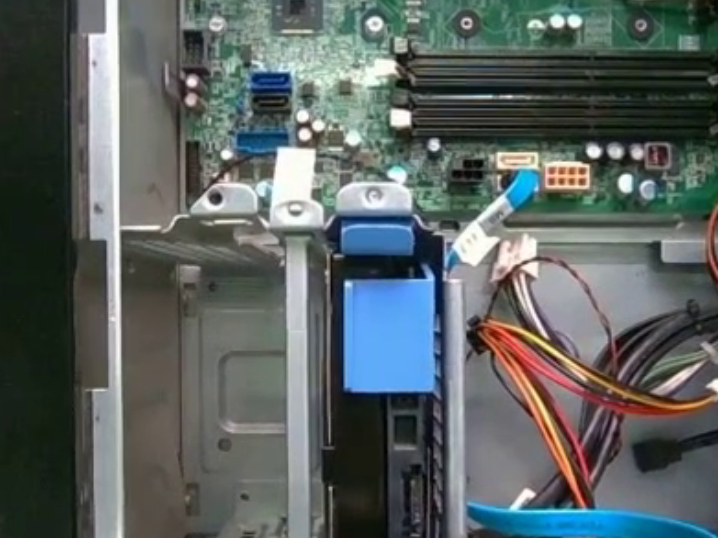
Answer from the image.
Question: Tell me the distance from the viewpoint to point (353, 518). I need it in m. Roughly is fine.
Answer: 0.17

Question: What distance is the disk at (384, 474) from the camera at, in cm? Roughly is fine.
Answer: 17

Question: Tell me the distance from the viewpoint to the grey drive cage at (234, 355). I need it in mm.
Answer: 319

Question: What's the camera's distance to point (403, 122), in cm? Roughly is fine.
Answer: 29

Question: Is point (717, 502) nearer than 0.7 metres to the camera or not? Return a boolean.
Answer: true

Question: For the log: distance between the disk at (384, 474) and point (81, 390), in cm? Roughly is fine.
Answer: 7

